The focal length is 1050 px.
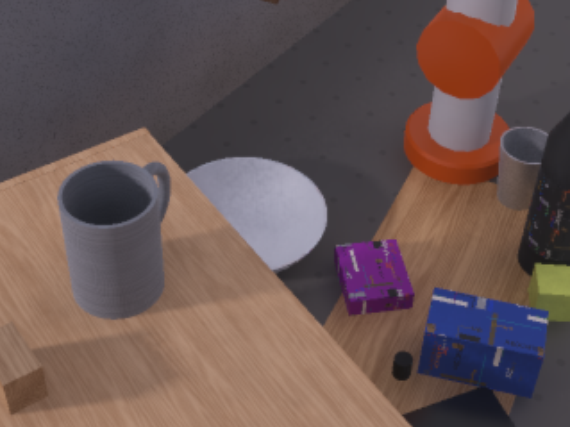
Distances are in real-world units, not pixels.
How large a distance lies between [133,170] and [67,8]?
0.559 meters

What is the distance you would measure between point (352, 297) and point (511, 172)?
26.6 cm

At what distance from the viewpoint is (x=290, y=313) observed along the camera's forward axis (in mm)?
804

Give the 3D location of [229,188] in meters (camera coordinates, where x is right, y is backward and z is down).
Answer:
(-0.068, -1.308, -0.031)

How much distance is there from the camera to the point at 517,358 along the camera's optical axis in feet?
3.538

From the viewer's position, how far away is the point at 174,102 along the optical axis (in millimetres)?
1554

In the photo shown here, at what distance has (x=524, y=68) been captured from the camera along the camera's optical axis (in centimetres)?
153.5

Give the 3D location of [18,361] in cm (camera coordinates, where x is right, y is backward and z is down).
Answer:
(-17.9, -72.6, 10.0)

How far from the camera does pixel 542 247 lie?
1.202 m

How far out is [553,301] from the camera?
117.0 centimetres

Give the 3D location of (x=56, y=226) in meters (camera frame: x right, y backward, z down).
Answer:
(-0.184, -0.864, 0.010)

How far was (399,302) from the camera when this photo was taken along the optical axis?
3.906 ft

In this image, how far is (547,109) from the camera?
4.816ft

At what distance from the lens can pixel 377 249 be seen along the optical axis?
4.041 ft
